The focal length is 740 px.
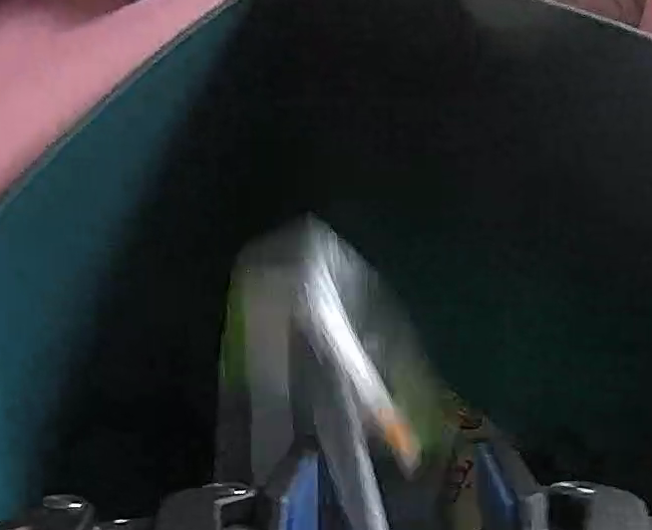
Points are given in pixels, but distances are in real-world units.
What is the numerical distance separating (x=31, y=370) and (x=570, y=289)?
0.193 metres

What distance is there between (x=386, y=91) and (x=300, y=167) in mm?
40

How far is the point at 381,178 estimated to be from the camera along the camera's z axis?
27.1 centimetres

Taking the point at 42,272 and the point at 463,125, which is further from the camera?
the point at 463,125

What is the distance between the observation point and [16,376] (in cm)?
17.2

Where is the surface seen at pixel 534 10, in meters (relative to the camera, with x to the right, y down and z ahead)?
(0.066, -0.082, 0.223)

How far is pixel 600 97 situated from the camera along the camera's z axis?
0.231 meters

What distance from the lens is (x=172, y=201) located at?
223 mm

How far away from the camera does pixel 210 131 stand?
0.742 ft

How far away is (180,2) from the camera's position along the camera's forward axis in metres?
0.224

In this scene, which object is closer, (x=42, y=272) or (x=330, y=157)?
(x=42, y=272)

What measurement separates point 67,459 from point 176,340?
6.1 cm

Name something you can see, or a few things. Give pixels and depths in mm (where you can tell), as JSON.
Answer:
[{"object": "blurred plastic wrapper", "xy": [331, 349]}, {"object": "teal bin", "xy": [31, 249], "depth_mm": 170}]

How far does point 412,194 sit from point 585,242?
0.066 m

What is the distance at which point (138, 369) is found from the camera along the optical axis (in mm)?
231

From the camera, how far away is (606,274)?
0.263 m

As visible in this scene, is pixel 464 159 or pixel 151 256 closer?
pixel 151 256

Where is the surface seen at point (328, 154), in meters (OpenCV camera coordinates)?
(0.001, -0.039, 0.264)
